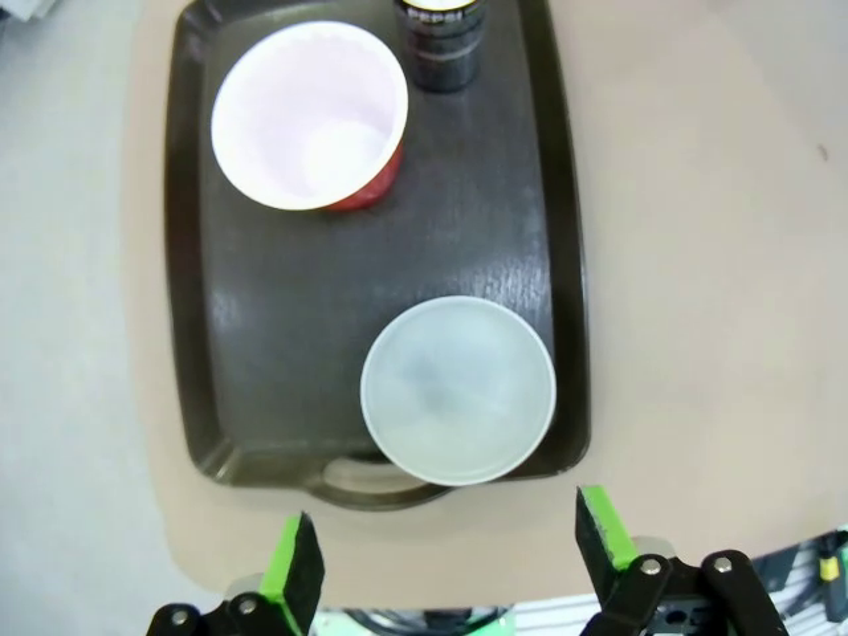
### To pick up the white bowl at (457, 391), how wide is it across?
a: 0.09 m
b: 0.13 m
b: 0.13 m

### The white bowl at (457, 391) is how far from the camera?
a: 0.70 m
b: 0.33 m
b: 0.33 m

### For this image, determine the depth of the black can.
a: 0.27 m
b: 0.13 m
a: 0.27 m

